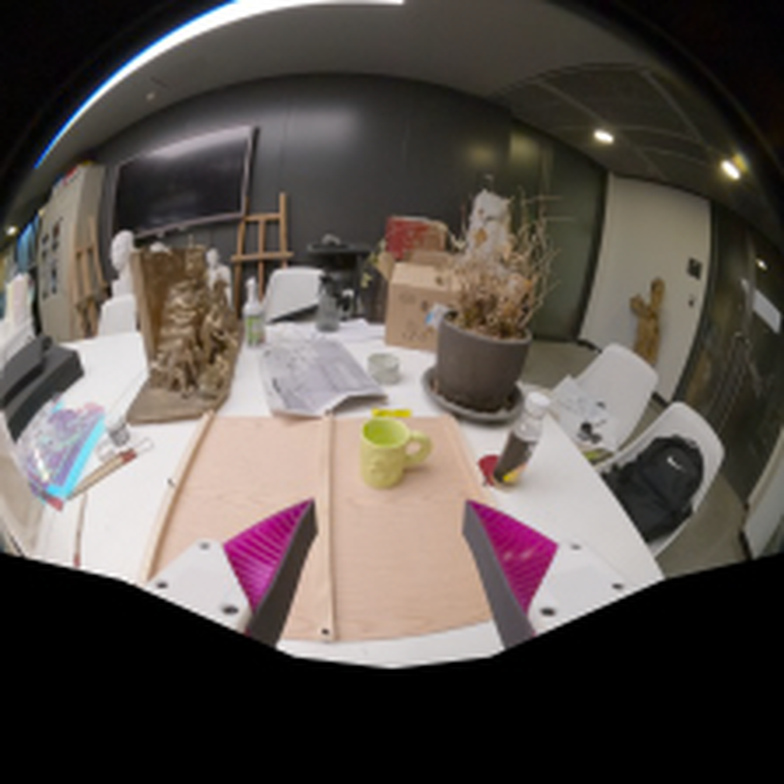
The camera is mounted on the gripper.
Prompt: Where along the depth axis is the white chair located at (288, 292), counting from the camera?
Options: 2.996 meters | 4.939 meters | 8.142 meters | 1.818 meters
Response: 1.818 meters

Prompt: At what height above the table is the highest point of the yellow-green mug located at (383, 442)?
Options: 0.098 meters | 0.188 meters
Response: 0.098 meters

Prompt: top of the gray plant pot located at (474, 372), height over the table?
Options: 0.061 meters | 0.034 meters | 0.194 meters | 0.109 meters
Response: 0.194 meters

